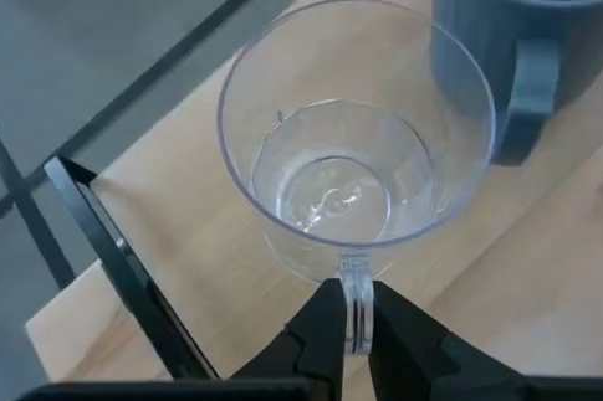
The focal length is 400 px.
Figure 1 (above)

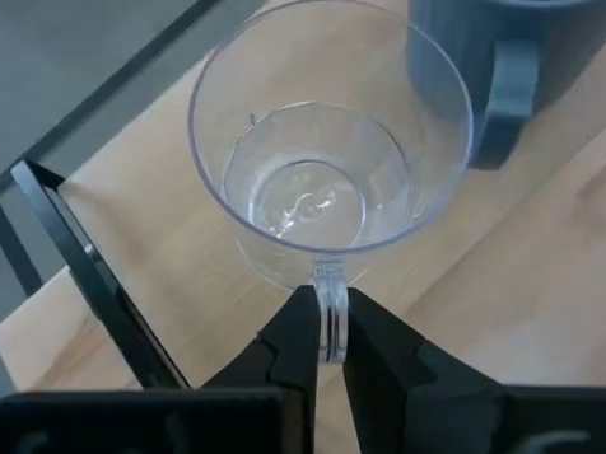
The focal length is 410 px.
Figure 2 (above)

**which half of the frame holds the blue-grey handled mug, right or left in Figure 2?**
Right.

